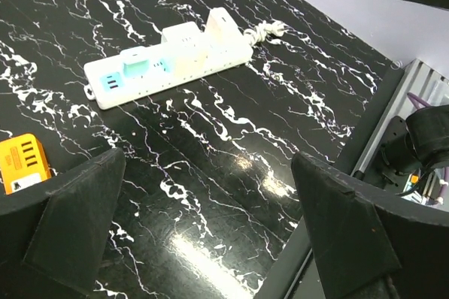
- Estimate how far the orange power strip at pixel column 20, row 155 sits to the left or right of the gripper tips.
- Left 0.255 metres.
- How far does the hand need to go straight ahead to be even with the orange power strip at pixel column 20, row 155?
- ~0.133 metres.
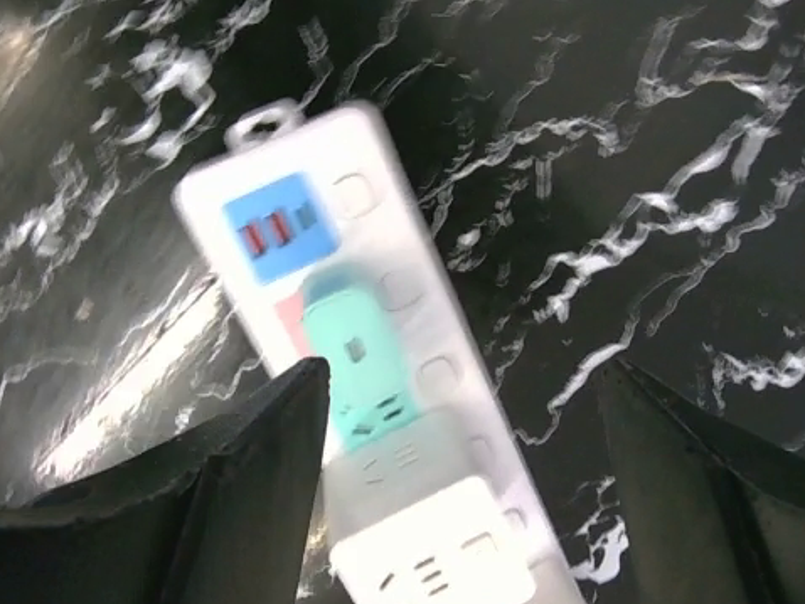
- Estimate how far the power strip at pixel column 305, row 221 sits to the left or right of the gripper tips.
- Left 0.061 metres.
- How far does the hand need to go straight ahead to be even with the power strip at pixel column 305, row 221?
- ~0.099 metres.
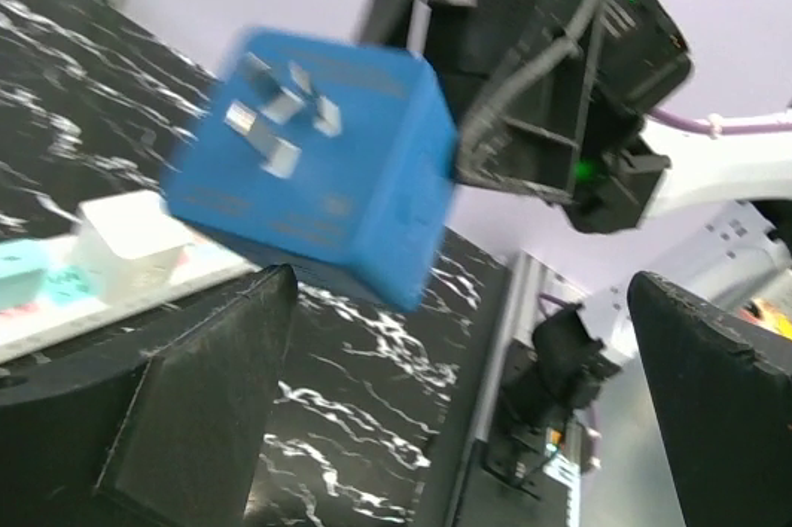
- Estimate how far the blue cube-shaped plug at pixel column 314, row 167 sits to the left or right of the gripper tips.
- Left 0.038 metres.
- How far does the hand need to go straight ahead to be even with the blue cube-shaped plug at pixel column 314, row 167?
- ~0.023 metres.
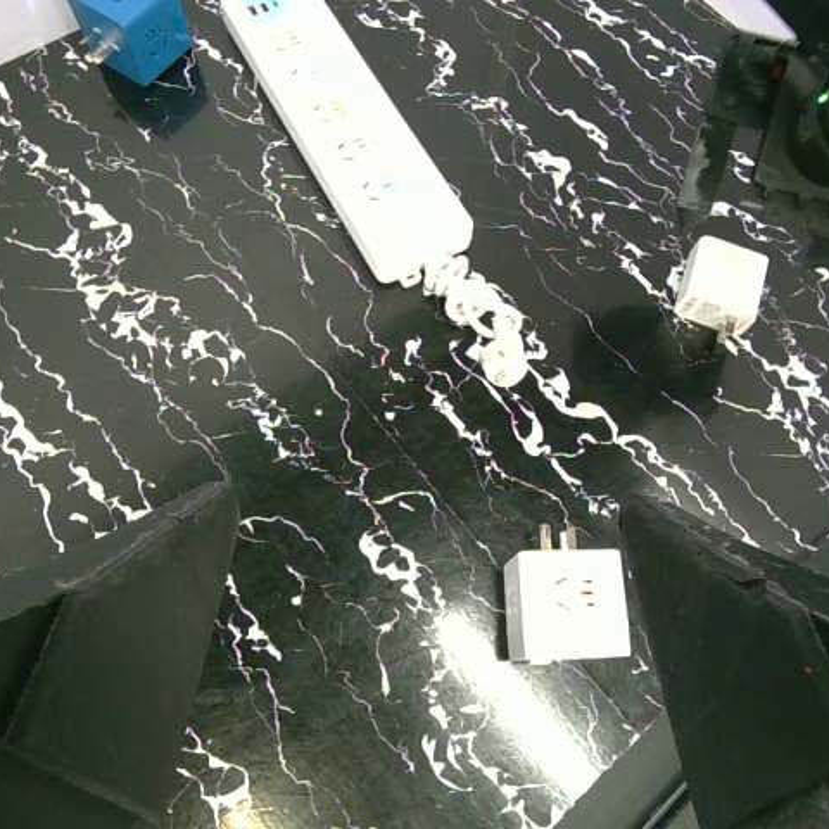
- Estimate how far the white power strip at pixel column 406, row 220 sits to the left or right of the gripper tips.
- Left 0.023 metres.
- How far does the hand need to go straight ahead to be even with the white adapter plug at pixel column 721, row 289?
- ~0.307 metres.
